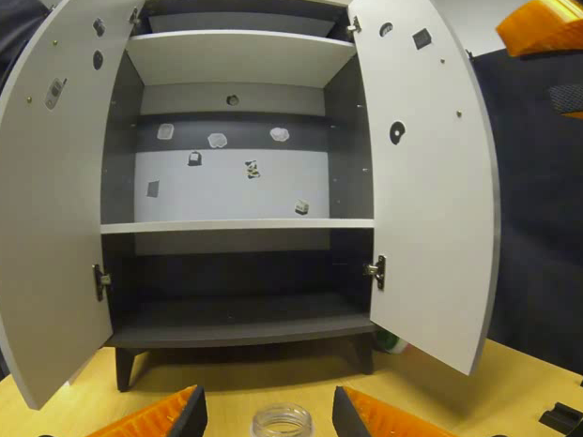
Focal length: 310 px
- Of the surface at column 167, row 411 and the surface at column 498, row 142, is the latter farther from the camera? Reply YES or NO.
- YES
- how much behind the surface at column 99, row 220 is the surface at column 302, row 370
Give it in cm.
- Approx. 12.5 centimeters
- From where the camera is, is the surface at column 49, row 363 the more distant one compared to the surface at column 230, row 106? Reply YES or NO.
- NO
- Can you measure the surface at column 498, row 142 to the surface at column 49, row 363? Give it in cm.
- Approx. 145.7 centimeters
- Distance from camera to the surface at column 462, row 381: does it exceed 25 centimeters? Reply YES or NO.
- YES
